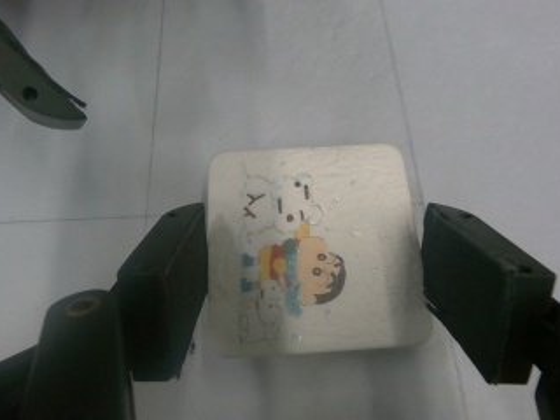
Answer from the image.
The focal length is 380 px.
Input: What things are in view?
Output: A white square coaster with a cartoon print, black gripper fingers, and a dark curved object on a pale surface with thin lines.
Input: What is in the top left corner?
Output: It is part of a dark, curved object with a small round hole near its end.
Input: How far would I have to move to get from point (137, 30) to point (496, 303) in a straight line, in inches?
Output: around 6.3 inches
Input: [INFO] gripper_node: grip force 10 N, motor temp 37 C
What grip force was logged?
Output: 10 N
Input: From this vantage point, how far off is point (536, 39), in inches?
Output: around 6.0 inches
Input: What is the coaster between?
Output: The coaster is between the two black gripper fingers.
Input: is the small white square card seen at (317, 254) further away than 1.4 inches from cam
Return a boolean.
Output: true
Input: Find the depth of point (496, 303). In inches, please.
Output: around 2.6 inches
